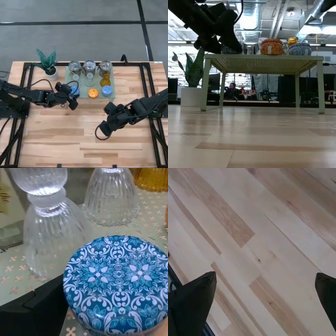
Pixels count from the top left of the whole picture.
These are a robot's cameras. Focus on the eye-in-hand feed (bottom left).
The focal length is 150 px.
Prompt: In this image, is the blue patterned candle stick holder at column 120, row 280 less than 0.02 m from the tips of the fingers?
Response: no

